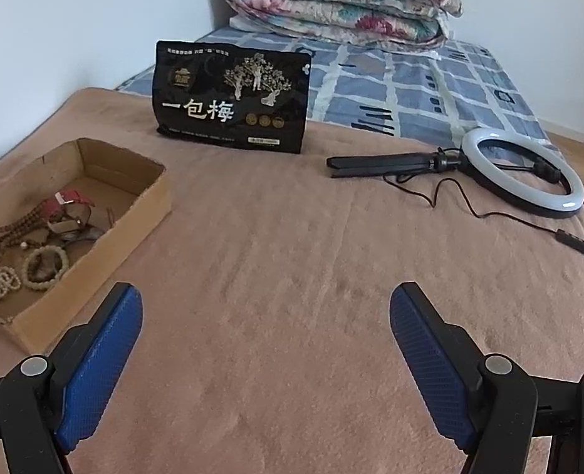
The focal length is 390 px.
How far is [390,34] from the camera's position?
3.347 ft

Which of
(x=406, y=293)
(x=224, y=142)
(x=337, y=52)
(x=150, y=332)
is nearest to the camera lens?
(x=406, y=293)

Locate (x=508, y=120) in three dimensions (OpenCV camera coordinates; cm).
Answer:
(52.3, -25.9, 78.9)

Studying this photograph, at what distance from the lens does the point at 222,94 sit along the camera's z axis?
52.3 cm

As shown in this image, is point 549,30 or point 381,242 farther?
point 549,30

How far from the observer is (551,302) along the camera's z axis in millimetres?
384

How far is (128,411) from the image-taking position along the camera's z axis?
0.274 metres

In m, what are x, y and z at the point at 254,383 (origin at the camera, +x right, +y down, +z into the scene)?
(-0.030, 0.124, 0.309)

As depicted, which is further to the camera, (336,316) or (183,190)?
(183,190)

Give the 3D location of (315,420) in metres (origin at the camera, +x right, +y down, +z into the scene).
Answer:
(0.021, 0.150, 0.289)

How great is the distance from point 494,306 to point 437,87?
69.0 cm

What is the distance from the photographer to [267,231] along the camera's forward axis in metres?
0.443

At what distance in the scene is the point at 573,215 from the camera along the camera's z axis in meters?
0.511

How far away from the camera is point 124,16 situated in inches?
27.38

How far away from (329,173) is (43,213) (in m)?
0.375

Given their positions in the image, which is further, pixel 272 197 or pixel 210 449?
pixel 272 197

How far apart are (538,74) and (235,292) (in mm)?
1675

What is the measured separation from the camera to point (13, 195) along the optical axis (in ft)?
1.234

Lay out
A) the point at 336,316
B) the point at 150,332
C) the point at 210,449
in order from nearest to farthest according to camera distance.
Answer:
the point at 210,449 < the point at 150,332 < the point at 336,316

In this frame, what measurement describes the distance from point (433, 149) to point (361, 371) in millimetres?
433

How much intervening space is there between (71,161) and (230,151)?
0.233 meters

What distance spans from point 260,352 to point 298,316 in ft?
0.177

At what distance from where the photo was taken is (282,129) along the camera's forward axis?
1.767 feet
